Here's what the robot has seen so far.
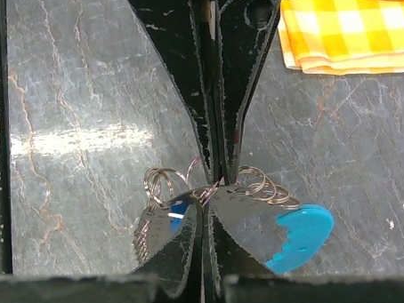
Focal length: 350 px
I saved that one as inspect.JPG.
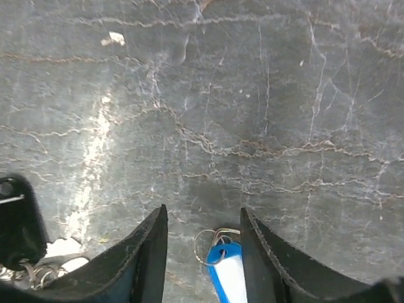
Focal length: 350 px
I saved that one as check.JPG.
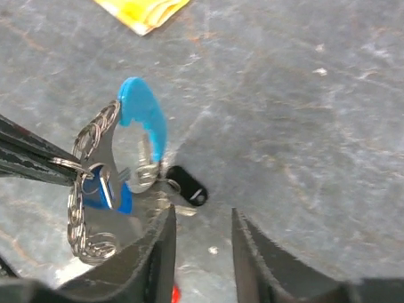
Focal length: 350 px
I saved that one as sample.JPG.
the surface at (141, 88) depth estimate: 22 cm
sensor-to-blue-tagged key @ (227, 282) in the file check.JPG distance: 18 cm
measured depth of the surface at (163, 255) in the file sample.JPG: 10 cm
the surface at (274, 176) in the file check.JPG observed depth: 17 cm
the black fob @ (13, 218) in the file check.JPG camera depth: 18 cm
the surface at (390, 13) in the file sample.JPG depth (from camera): 35 cm
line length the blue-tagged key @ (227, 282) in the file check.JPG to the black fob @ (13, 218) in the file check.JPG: 11 cm
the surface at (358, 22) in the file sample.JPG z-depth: 35 cm
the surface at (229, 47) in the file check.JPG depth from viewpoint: 16 cm
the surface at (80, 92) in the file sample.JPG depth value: 37 cm
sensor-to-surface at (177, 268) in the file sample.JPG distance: 32 cm
